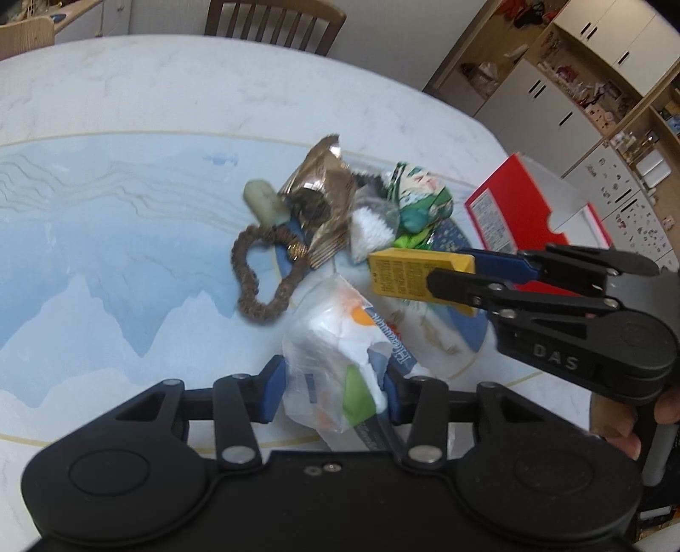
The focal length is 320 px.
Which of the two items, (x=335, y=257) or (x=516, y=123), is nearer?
(x=335, y=257)

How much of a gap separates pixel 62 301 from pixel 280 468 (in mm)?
209

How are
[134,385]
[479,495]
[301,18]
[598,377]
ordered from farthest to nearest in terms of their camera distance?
[301,18]
[134,385]
[598,377]
[479,495]

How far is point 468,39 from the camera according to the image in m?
2.067

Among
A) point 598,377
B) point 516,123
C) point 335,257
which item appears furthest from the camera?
point 516,123

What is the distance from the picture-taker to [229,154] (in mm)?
277

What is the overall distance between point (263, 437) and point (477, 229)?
0.347 metres

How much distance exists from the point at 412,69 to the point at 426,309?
1.312m

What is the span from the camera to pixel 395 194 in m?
0.287

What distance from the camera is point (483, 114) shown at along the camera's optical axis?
7.113 feet

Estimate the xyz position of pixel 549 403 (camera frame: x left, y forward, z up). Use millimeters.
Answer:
(-257, 296, -135)

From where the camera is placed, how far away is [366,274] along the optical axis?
273 mm

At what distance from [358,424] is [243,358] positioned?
0.102m

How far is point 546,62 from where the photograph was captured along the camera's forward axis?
160.7 cm

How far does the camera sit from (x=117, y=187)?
0.215 metres

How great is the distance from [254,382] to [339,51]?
1318 millimetres

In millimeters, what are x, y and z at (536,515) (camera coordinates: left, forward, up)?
(-36, 37, -40)

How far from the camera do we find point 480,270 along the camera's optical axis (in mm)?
198

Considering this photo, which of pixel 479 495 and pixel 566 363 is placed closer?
pixel 479 495

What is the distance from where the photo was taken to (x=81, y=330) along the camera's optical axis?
0.526 ft

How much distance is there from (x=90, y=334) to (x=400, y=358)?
0.192m

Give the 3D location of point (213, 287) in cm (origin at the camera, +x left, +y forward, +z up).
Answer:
(8.5, 21.4, 0.2)

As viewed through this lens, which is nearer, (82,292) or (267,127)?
(82,292)
